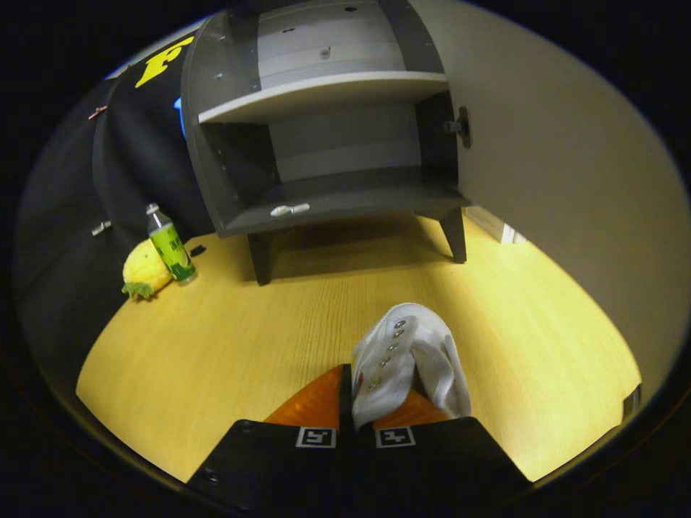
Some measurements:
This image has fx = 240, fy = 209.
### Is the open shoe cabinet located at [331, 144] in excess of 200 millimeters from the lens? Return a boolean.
True

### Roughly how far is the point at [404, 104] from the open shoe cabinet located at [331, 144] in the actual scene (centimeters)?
18.7 centimeters

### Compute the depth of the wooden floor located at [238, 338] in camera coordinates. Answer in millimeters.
276 millimeters

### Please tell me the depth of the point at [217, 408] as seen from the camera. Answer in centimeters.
17.9 centimeters

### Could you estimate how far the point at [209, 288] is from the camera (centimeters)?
40.3 centimeters

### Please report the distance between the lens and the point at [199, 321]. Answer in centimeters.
31.7 centimeters

